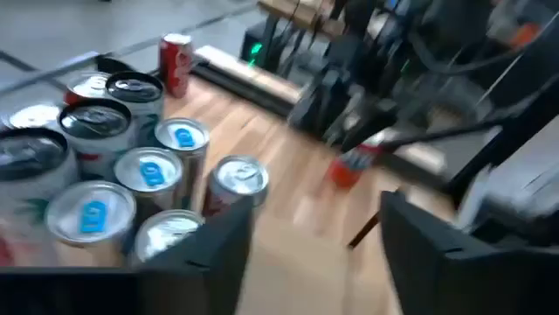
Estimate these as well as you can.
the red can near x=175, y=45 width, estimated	6.3 centimetres
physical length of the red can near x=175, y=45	12.9 centimetres
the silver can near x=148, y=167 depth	24.3 centimetres
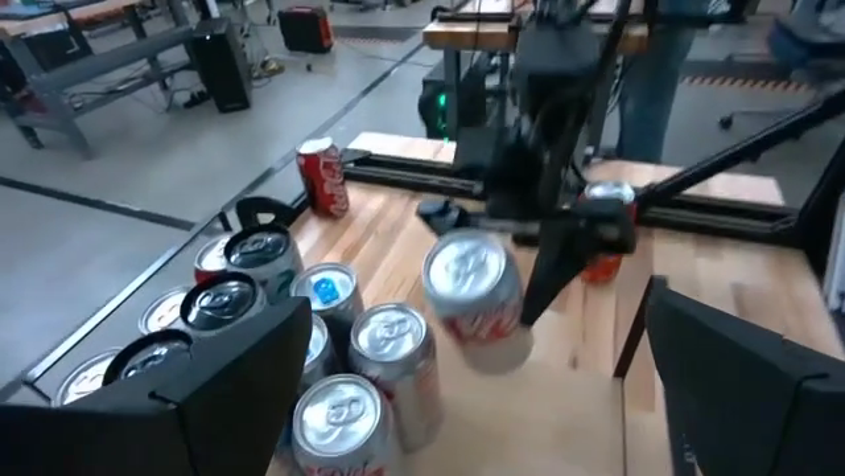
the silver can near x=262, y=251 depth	34.1 centimetres
